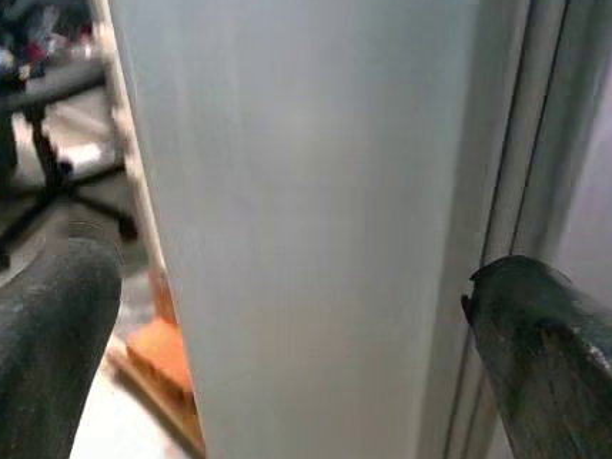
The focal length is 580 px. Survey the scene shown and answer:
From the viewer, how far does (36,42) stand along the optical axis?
1205 mm

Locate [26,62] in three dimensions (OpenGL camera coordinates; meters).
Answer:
(-0.597, 0.358, -1.179)

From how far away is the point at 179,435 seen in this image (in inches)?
38.26

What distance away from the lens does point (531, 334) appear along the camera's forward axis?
8.2 cm

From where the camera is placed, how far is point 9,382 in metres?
0.06

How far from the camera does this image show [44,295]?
0.07 metres

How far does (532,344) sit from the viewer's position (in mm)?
81

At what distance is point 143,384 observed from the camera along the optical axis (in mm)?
1000

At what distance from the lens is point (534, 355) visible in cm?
8.0

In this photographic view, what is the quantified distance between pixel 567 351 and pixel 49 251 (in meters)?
0.08

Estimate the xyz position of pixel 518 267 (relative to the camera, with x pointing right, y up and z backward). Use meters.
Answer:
(0.034, -0.006, -0.096)

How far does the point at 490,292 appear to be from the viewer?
9.6 cm

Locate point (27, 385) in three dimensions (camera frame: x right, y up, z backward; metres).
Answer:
(-0.032, -0.018, -0.063)

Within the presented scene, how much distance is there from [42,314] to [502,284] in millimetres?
69
